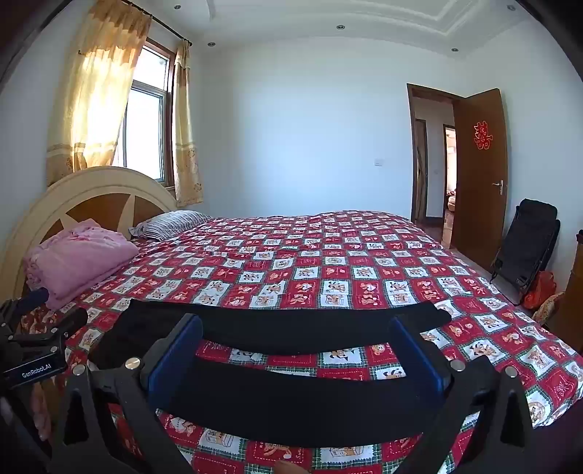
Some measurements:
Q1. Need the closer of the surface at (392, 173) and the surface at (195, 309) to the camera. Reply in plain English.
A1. It's the surface at (195, 309).

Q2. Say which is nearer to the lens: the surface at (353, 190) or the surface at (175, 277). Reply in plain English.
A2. The surface at (175, 277) sits closer.

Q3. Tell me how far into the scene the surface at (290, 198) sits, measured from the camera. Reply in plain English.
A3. It's 2.54 metres away.

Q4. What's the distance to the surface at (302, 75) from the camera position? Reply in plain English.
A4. 2.01 metres.

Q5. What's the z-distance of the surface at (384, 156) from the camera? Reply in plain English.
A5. About 2.26 metres from the camera.

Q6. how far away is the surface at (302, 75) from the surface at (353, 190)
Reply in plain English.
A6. 1.52 metres

